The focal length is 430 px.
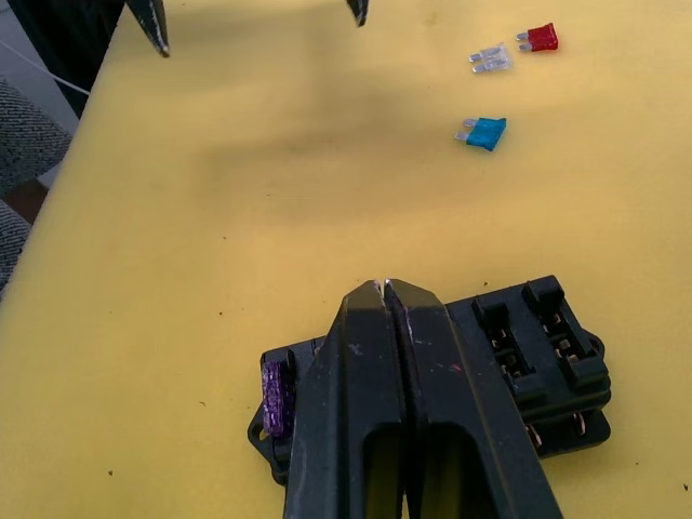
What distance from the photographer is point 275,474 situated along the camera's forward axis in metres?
0.117

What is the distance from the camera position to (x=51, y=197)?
0.229 m

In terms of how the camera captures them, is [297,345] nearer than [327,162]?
Yes

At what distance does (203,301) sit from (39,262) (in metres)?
0.097

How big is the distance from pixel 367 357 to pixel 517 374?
0.234 feet

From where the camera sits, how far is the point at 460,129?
0.686ft

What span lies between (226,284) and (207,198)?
0.174ft

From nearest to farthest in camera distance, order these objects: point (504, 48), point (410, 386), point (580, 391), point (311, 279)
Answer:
point (410, 386) < point (580, 391) < point (311, 279) < point (504, 48)

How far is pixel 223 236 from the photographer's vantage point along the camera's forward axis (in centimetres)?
19.1

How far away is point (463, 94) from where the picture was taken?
224 millimetres

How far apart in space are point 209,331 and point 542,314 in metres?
0.119

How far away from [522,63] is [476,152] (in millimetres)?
76

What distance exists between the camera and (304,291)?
170 millimetres

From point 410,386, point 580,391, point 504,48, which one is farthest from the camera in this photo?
point 504,48

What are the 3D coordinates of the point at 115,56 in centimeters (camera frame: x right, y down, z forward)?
(-16.8, -14.4, 30.3)

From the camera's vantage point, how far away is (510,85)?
22.4 cm

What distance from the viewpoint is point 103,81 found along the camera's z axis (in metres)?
0.288

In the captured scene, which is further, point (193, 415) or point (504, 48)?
point (504, 48)

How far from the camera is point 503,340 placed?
0.126 meters

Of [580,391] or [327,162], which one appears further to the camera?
[327,162]

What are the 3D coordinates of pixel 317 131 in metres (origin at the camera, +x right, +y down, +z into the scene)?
(-0.016, -0.065, 0.221)

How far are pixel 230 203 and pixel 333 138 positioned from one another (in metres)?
0.061

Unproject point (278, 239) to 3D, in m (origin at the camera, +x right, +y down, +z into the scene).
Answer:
(-0.030, -0.007, 0.186)
